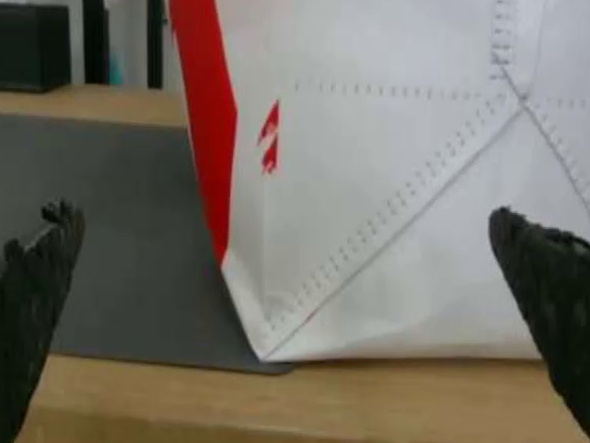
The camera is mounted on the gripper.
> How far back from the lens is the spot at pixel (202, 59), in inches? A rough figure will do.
8 inches
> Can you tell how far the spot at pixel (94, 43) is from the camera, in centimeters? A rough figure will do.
95 centimeters
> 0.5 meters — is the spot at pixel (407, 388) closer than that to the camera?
yes
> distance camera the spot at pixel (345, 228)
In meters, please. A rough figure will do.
0.20 meters
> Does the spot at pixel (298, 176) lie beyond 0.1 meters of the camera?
yes
